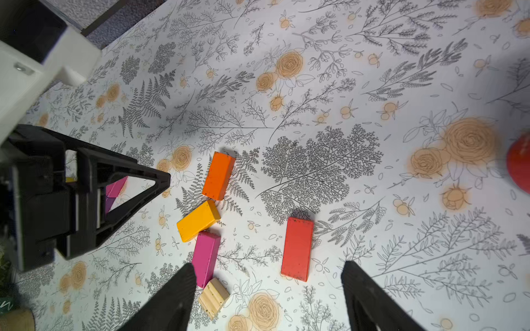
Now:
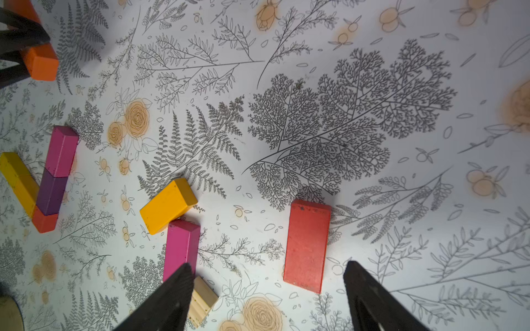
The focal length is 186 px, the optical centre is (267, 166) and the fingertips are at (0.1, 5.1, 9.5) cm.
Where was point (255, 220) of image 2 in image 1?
[262, 231]
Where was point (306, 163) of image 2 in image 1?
[298, 192]
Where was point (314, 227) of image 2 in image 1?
[302, 235]
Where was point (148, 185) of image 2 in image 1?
[183, 205]
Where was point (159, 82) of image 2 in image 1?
[202, 135]
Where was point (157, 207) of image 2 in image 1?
[190, 221]
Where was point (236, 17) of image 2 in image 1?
[257, 101]
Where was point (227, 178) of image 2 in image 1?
[244, 201]
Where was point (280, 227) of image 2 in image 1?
[279, 236]
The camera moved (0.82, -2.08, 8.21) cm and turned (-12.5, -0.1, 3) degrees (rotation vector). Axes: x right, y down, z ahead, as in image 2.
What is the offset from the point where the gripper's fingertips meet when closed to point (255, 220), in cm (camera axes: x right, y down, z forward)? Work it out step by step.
Match in image 1: (262, 231)
Lens distortion: small, but non-square pixels can throw off triangulation
Estimated depth ≈ 17.0 cm
Right of the camera ≈ -1.0 cm
Down from the camera ≈ 4.6 cm
Offset = (right, down, depth) - fingertips = (-1.0, 4.6, 17.0) - (0.1, 5.1, 9.5) = (-1.1, -0.5, 7.5) cm
Would closing now pinch that exact spot? no
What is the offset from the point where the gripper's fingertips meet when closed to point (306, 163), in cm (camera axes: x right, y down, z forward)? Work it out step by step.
Match in image 1: (298, 192)
Lens distortion: small, but non-square pixels can throw off triangulation
Estimated depth ≈ 15.2 cm
Right of the camera = (x - centre x) × depth / focal length = (306 - 267) × 15.2 / 186 = 3.2 cm
Down from the camera = (y - centre y) × depth / focal length = (163 - 166) × 15.2 / 186 = -0.2 cm
Offset = (right, down, depth) - fingertips = (3.2, -0.2, 15.2) - (0.1, 5.1, 9.5) = (3.1, -5.3, 5.7) cm
Would closing now pinch that exact spot? no
